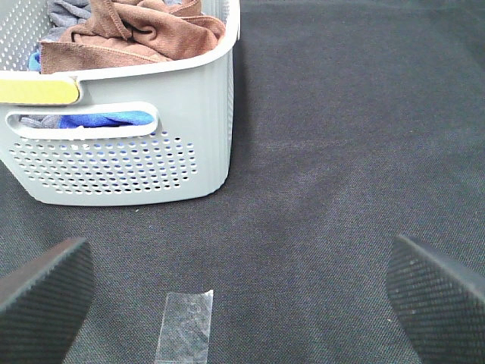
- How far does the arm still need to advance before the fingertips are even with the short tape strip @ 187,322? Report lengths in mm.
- about 169 millimetres
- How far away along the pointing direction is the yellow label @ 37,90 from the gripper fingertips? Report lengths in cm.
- about 17.5 centimetres
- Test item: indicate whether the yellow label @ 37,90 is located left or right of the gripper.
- left
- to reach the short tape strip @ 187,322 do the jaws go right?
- nope
